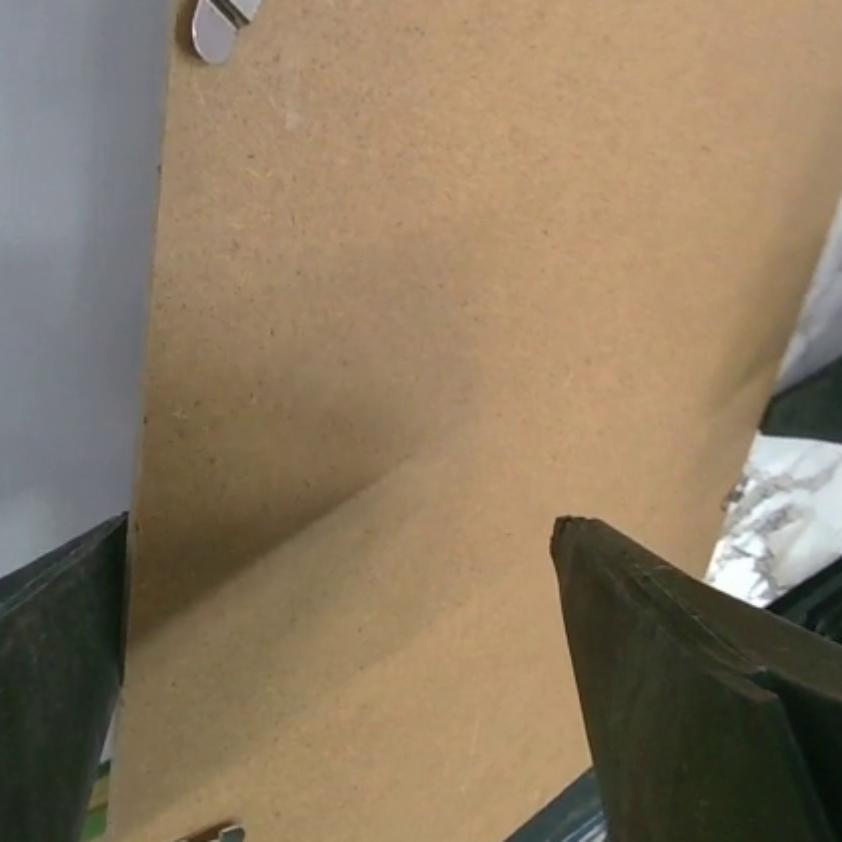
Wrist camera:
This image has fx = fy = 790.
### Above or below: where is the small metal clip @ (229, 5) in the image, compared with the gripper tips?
The small metal clip @ (229, 5) appears above the gripper tips in the image.

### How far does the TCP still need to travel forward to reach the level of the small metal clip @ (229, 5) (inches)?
1.3 inches from the fingertips.

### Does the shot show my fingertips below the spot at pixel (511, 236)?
Yes.

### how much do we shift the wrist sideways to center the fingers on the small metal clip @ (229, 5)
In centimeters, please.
1.6 centimeters left, roughly.

